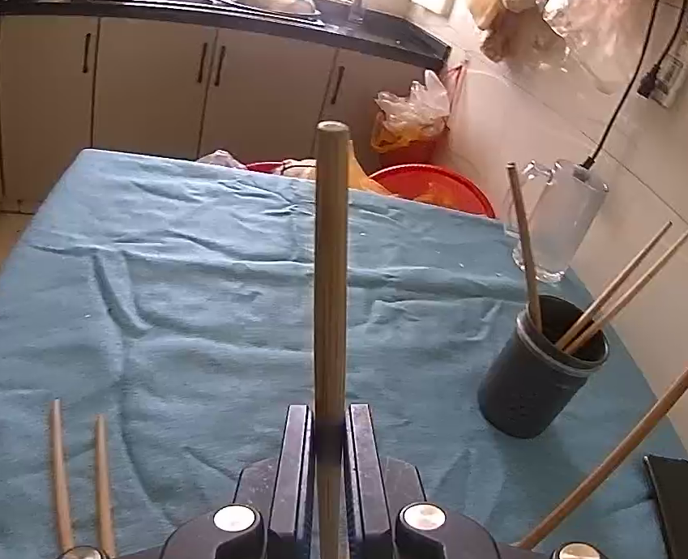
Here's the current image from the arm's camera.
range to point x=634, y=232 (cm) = 70
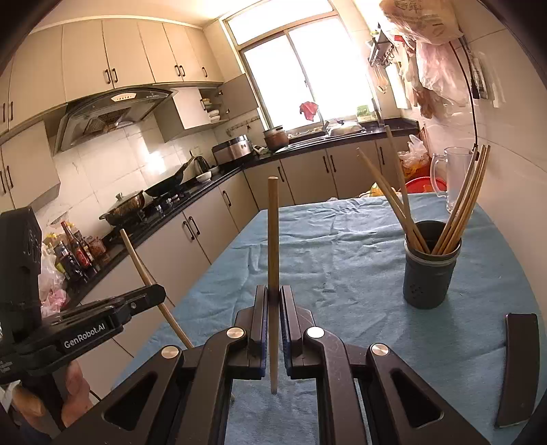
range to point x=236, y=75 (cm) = 170
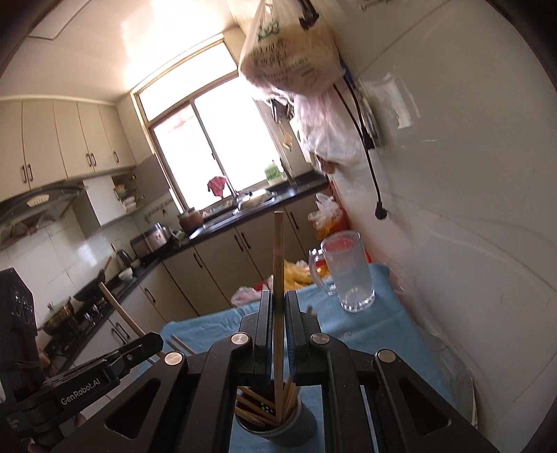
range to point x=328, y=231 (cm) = 119
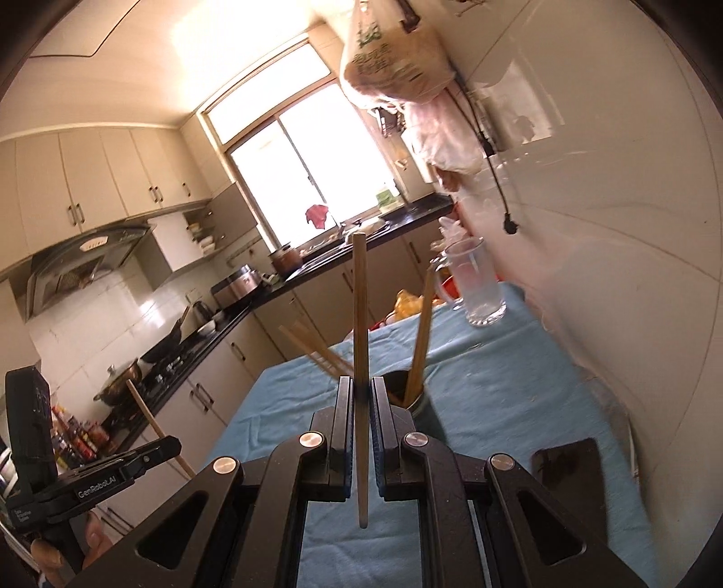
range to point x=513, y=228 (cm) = 59
